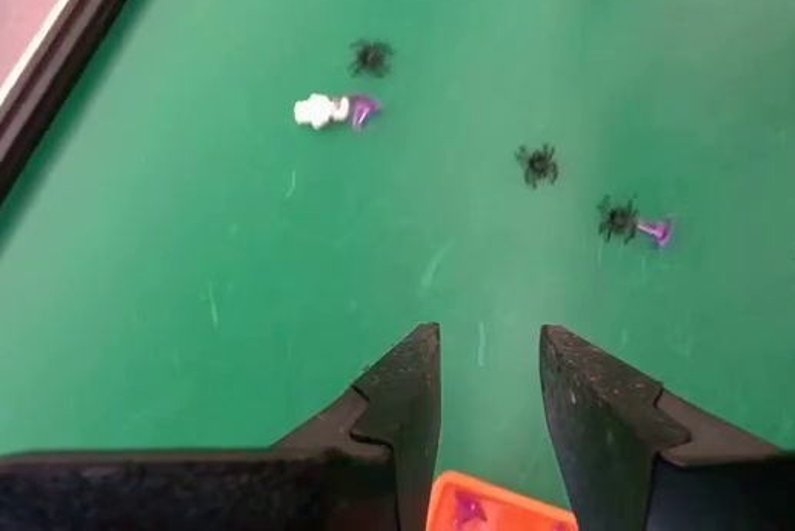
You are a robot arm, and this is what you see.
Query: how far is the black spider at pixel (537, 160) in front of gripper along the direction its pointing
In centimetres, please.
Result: ~26.1 cm
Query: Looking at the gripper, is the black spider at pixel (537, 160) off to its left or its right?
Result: right
